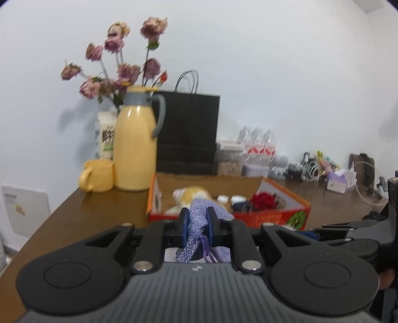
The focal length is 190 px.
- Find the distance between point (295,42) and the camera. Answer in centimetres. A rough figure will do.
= 75
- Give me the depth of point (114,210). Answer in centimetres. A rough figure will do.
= 40
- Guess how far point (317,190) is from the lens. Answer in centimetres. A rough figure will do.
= 68
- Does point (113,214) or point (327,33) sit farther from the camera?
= point (327,33)
